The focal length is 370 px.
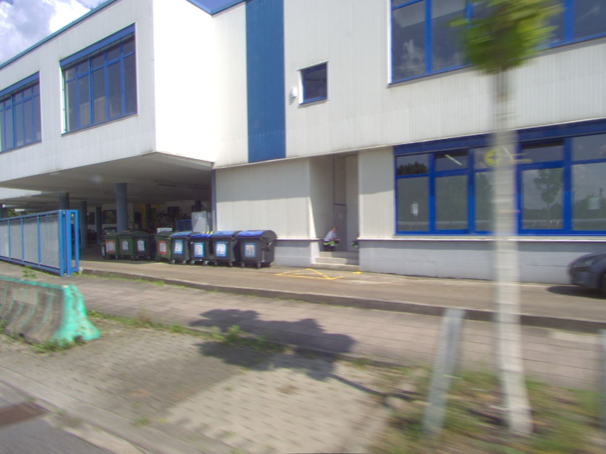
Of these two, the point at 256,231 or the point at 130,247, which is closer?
the point at 256,231

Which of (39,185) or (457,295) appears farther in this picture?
(39,185)

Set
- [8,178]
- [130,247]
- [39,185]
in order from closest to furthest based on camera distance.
[130,247] < [8,178] < [39,185]

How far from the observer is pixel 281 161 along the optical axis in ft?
49.6

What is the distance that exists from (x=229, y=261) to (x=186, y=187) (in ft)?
38.7

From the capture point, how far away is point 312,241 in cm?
1432

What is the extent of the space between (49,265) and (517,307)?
14810mm

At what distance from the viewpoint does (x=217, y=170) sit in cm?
1735

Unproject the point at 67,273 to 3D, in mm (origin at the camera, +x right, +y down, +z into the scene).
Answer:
(-7535, 1432, 12404)

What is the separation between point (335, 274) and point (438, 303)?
214 inches

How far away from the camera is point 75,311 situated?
208 inches

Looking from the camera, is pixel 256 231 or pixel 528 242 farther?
pixel 256 231

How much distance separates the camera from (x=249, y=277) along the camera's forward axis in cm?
1179

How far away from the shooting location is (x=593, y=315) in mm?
6041

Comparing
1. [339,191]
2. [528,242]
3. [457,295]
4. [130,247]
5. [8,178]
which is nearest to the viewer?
[457,295]

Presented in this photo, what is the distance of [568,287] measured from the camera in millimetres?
9323

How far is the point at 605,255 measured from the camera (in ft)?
25.3

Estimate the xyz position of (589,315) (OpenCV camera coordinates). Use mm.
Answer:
(4964, 1468, 6114)

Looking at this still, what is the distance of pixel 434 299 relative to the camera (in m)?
7.67

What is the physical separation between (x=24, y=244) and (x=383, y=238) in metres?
14.8

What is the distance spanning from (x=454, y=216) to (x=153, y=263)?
1294 cm

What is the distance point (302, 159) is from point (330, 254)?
3701 millimetres

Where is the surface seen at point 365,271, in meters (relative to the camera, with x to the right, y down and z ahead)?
(2.20, 1.51, 12.94)
